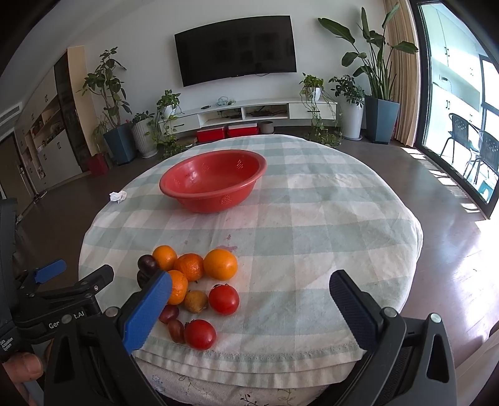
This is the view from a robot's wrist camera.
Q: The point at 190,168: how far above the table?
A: 4.1 cm
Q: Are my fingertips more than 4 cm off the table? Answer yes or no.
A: Yes
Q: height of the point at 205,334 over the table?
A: 2.5 cm
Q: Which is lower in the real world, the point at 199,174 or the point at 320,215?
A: The point at 320,215
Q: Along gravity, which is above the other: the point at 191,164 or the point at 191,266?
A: The point at 191,164
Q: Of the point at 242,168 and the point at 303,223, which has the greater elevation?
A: The point at 242,168
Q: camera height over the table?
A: 19.8 cm
